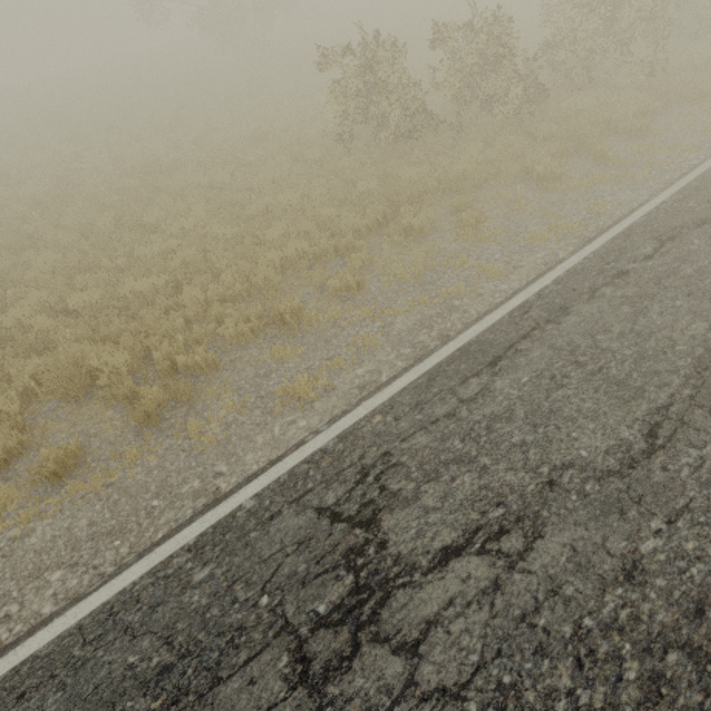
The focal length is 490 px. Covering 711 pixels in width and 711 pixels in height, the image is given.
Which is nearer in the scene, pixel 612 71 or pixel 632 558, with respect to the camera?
pixel 632 558

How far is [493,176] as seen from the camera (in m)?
10.7

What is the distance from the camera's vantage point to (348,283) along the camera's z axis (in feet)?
25.7

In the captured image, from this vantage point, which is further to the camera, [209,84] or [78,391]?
[209,84]

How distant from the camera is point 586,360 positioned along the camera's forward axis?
5.67m

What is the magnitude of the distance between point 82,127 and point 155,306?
1731cm

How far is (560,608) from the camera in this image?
3.75 metres

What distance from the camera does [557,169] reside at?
981cm

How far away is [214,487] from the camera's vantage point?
5385mm

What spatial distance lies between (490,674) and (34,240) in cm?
1307

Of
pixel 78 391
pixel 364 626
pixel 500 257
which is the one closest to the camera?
pixel 364 626

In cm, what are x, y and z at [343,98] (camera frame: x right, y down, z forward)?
(-31, -697, 1304)

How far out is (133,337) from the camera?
7.49 meters

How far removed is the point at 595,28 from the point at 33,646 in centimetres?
1646

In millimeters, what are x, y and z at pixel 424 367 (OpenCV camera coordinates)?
(848, 128, 6122)

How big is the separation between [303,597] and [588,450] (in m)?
2.90

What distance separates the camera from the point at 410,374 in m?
6.06

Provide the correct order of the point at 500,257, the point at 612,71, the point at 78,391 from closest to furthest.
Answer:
1. the point at 78,391
2. the point at 500,257
3. the point at 612,71

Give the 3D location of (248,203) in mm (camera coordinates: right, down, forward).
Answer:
(-2531, -3611, 11479)

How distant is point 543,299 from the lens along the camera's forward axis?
676 centimetres

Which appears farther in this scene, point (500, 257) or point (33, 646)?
point (500, 257)

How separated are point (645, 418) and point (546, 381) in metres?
1.01

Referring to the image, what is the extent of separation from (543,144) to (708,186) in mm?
4036
